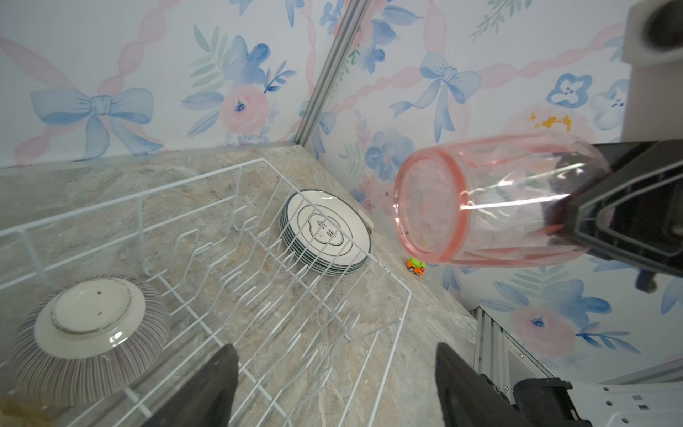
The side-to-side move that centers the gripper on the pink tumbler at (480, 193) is 70 millimeters to the right.
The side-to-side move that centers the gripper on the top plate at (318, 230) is 28 millimeters to the left.
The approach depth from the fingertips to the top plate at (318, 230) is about 344 millimeters.
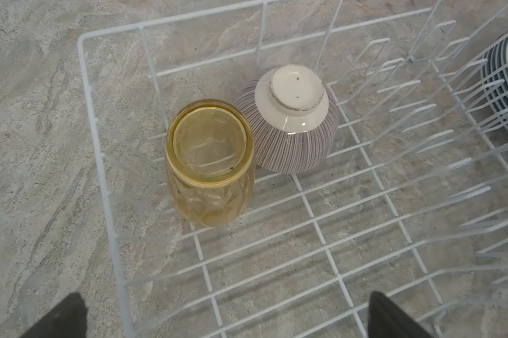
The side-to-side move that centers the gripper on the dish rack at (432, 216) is 224 millimeters to the right.
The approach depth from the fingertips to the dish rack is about 177 millimeters.
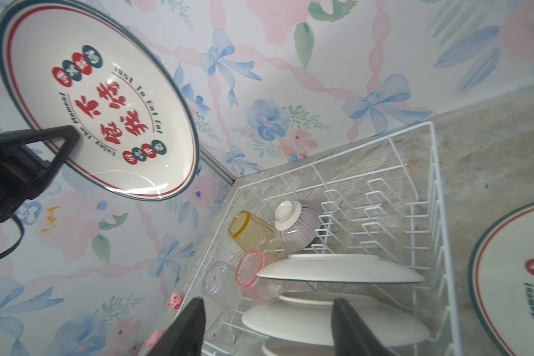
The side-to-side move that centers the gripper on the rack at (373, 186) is 217 millimeters to the right.
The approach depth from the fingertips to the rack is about 344 millimeters.
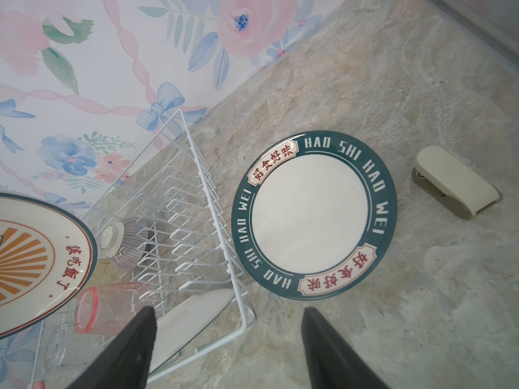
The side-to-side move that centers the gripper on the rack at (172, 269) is 103 millimeters to the left.
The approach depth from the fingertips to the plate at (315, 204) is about 181 millimeters.
